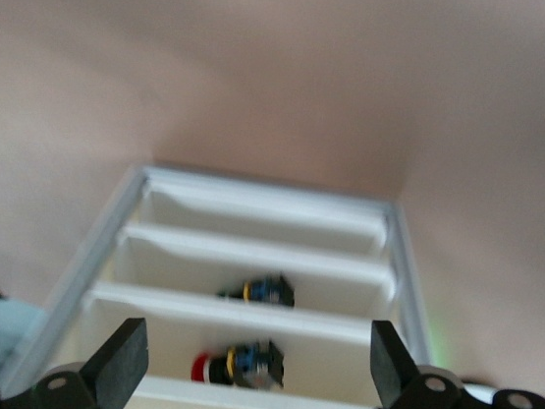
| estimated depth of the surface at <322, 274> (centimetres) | 36.3 |
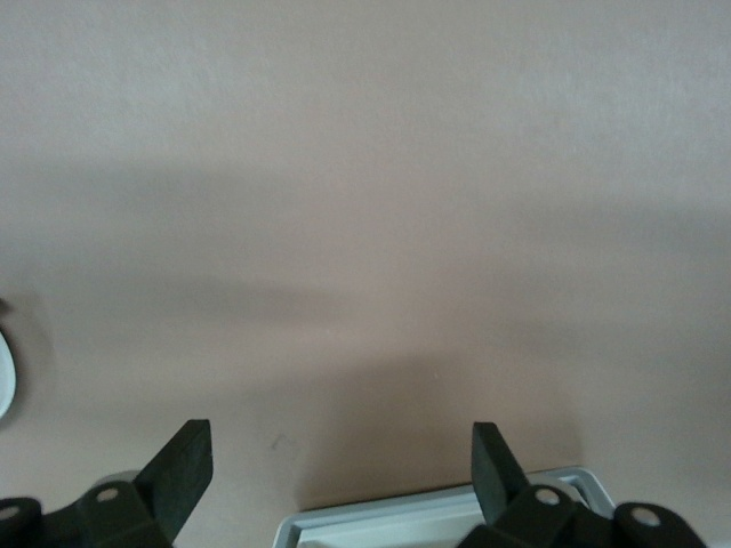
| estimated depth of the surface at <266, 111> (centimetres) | 31.6 |
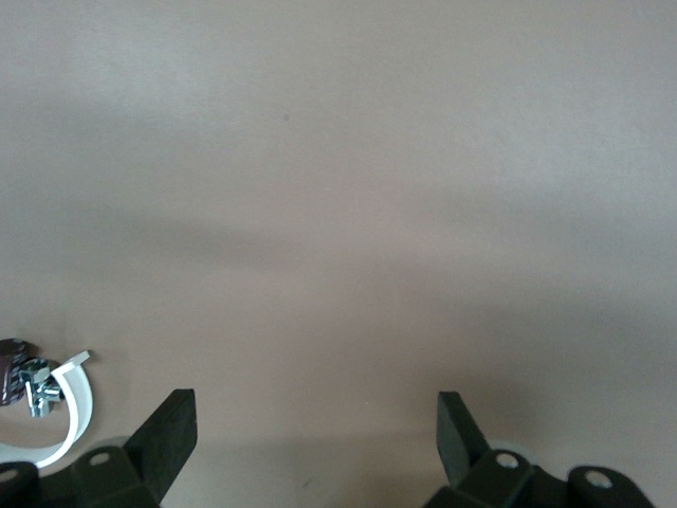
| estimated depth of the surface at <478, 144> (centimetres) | 34.4 |
